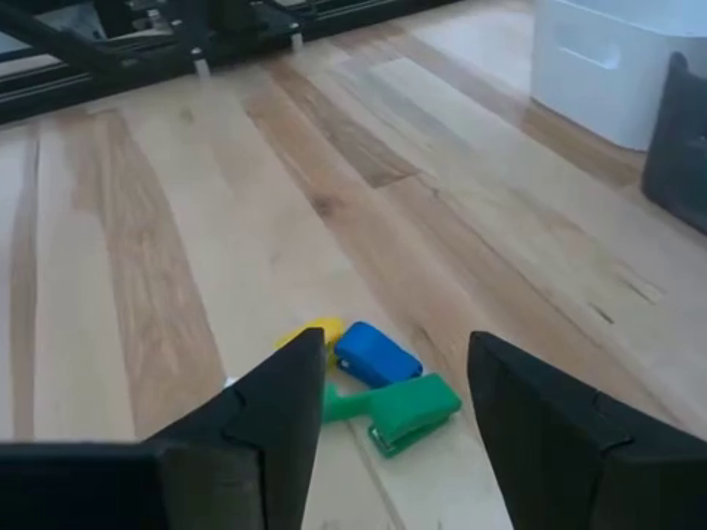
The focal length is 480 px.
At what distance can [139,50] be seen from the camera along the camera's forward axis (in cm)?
49.3

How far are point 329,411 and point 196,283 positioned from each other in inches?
4.90

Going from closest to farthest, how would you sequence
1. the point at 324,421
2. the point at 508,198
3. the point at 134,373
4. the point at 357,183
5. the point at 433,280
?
the point at 324,421 < the point at 134,373 < the point at 433,280 < the point at 508,198 < the point at 357,183

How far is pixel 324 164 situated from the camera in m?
0.360

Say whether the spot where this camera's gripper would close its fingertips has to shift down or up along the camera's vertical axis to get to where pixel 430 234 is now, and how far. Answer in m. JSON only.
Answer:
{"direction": "up", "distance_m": 0.037}

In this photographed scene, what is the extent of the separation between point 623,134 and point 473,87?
0.461 feet

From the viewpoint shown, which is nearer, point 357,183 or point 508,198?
point 508,198

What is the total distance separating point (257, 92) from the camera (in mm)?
462

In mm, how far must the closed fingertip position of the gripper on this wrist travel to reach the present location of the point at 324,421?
114

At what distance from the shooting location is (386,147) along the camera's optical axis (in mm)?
370

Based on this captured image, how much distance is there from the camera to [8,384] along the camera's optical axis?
242mm

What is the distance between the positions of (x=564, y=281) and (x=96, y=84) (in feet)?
1.533

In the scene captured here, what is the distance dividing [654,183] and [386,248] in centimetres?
16.8

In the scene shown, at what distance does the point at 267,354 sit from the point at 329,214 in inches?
4.41

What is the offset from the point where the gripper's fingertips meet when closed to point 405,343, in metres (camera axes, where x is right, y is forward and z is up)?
(0.015, 0.131, -0.020)

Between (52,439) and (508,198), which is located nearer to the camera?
(52,439)

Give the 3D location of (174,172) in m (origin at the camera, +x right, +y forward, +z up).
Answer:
(-0.138, 0.370, 0.071)

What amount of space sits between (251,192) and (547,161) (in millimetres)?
210

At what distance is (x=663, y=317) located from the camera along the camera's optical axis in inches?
9.32

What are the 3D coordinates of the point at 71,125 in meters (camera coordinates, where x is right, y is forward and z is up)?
(-0.262, 0.444, 0.129)

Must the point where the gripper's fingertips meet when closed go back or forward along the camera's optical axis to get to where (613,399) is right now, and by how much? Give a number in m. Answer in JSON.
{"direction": "back", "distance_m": 0.037}

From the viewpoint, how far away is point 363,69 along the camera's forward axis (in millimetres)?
476

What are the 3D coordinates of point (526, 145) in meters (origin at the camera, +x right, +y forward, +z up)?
(0.128, 0.355, 0.089)

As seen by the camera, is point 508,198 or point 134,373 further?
point 508,198

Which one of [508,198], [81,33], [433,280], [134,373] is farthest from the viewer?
[81,33]

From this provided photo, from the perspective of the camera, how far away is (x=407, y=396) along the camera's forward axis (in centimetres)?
19.4

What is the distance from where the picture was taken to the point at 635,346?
226 millimetres
